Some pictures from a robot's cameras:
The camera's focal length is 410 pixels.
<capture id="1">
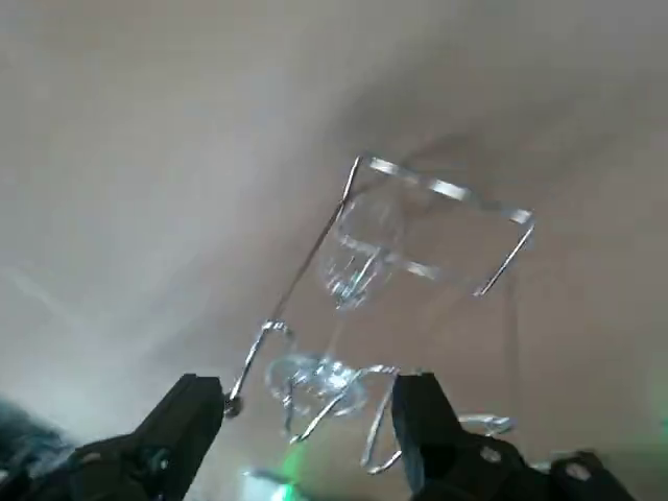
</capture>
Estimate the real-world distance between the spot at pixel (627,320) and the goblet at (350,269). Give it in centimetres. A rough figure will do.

33

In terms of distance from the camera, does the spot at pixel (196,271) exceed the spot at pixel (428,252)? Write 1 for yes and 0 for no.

1

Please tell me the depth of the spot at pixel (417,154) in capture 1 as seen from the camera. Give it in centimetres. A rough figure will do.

41

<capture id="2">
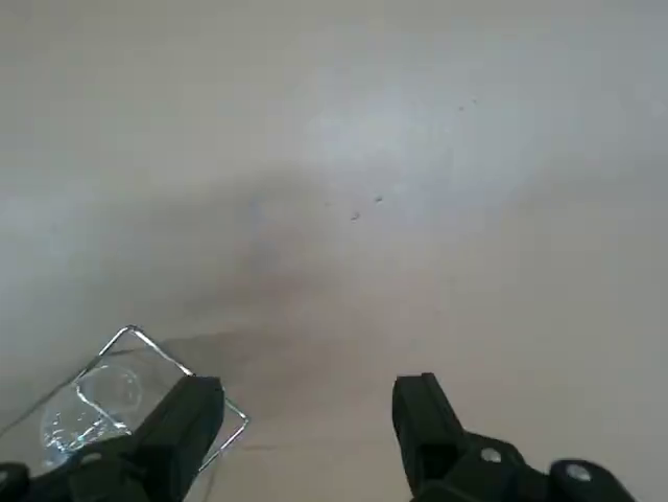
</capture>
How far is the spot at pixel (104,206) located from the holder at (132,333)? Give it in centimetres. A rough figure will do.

16

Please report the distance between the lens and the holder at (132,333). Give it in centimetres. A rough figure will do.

49

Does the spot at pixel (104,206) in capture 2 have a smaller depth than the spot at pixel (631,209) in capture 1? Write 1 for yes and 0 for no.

0

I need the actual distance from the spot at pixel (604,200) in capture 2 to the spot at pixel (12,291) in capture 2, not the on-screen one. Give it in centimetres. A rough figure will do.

73

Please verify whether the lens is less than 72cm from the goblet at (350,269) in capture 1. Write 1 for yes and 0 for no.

1

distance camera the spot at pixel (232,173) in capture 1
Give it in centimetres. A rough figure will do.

49

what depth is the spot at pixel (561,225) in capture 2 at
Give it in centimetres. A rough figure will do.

51

